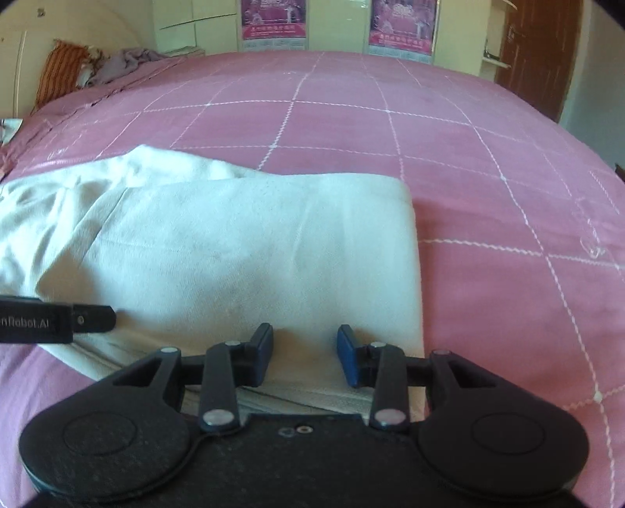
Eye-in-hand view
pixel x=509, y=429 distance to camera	4.5 cm
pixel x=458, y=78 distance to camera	77.7 cm
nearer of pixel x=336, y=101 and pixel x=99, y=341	pixel x=99, y=341
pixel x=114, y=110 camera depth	50.5 cm
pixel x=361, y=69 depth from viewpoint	67.8 cm
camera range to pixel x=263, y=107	41.8 cm
